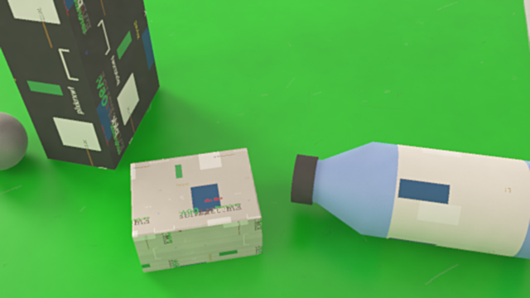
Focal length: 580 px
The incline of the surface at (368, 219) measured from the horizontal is 79°.
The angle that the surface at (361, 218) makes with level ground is 82°.
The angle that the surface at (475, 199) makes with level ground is 36°.
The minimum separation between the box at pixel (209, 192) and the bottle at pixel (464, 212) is 0.8 inches.
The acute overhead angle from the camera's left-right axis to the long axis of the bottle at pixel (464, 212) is 11°.
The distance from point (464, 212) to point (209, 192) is 5.6 inches.
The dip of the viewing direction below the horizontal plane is 47°.
